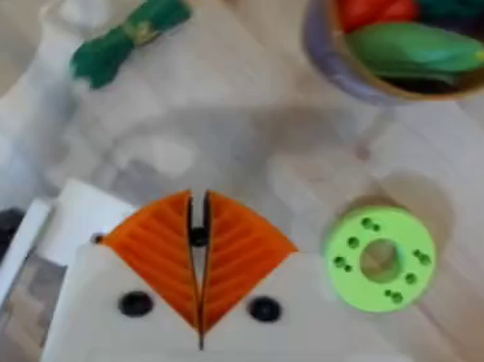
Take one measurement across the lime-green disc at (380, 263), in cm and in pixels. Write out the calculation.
True size ≈ 8.8 cm
Endpoints: (380, 206), (380, 312)
Apparent size = 312 - 206 = 106 px
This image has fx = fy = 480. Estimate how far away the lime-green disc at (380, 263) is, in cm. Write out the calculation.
Distance = focal length × true size / apparent size = 480 × 8.8 / 106 = 39.8 cm
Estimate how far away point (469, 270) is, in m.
0.409
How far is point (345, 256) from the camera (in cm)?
38.8
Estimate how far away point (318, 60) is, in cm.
35.7
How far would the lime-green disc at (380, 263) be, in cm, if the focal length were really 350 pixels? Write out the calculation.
Distance = focal length × true size / apparent size = 350 × 8.8 / 106 = 29.1 cm
